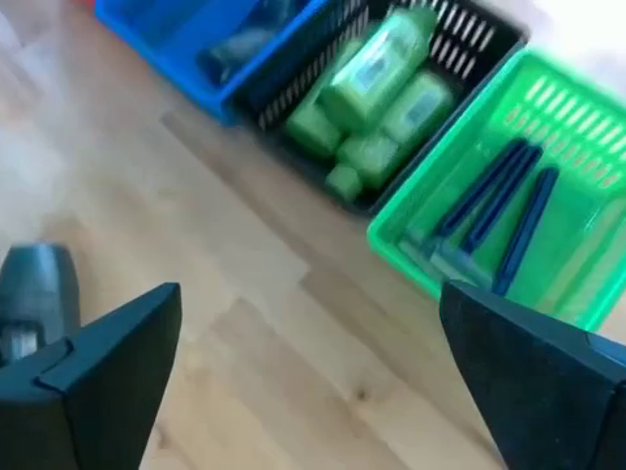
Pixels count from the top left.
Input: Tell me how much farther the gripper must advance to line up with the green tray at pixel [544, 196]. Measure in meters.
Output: 0.158 meters
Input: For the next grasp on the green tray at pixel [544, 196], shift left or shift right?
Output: right
